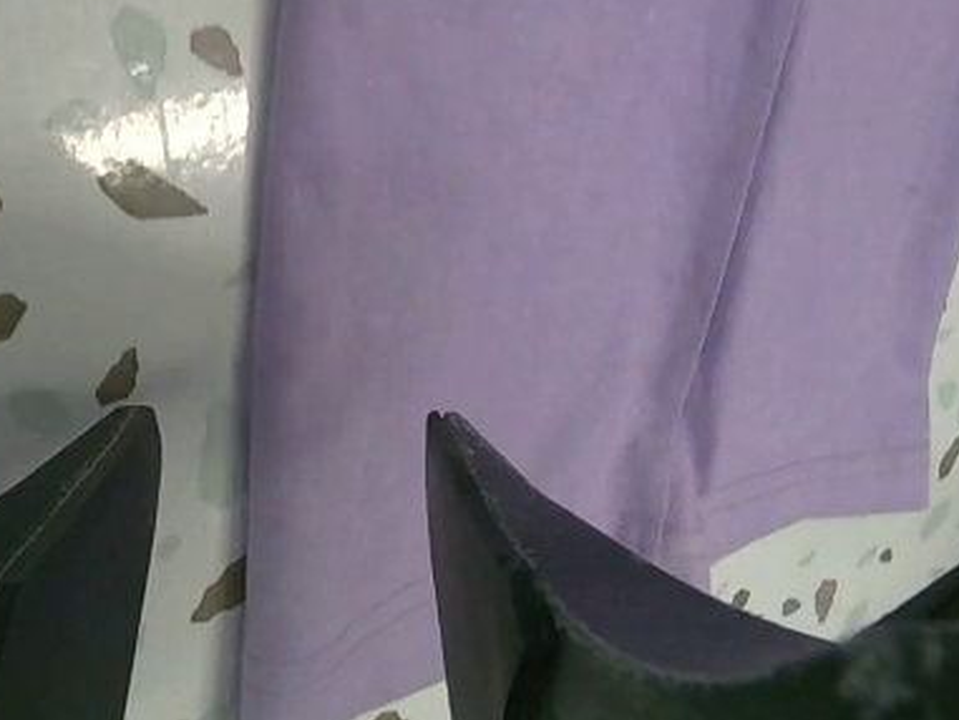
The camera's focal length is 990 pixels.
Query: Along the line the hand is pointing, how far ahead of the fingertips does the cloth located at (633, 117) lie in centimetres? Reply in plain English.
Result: About 7.9 centimetres along the axis.
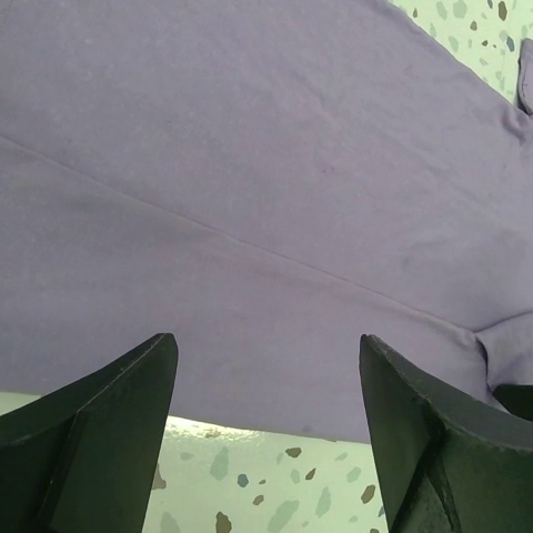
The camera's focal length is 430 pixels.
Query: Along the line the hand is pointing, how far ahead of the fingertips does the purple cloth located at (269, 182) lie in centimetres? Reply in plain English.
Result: About 16.3 centimetres along the axis.
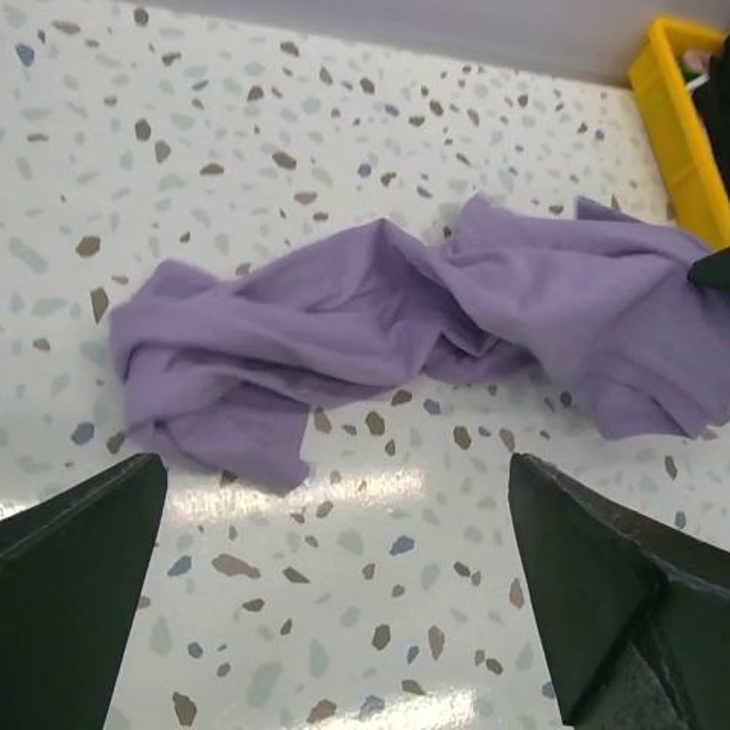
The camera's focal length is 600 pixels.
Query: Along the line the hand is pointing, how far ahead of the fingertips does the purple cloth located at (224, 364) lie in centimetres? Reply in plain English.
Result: About 18.1 centimetres along the axis.
